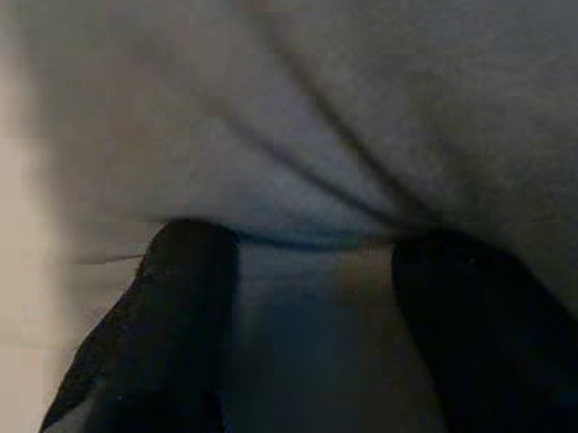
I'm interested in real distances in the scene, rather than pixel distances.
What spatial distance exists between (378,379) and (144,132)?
0.193ft

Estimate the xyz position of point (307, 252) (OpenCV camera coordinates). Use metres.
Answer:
(0.003, 0.006, 0.094)

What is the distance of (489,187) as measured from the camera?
0.071 m

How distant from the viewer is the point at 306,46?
72 millimetres

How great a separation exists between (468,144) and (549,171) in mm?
10

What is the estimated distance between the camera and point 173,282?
72 mm

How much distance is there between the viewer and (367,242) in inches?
3.62

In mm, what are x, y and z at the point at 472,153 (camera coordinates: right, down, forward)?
(24, -8, 70)

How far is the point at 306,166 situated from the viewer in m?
0.082

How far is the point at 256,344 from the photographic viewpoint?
98 mm

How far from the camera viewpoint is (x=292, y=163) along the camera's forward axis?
8.2 centimetres

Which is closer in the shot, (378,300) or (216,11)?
(216,11)

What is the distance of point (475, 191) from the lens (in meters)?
0.073

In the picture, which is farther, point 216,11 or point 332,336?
point 332,336

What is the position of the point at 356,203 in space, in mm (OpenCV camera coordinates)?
(11, -2, 85)

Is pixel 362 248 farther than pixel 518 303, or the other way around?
pixel 362 248

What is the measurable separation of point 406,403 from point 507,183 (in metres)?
0.045

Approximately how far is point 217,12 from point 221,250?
3.6cm

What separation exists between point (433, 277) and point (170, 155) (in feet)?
0.150

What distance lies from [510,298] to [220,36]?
5.3 centimetres

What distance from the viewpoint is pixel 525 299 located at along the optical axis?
0.068 m
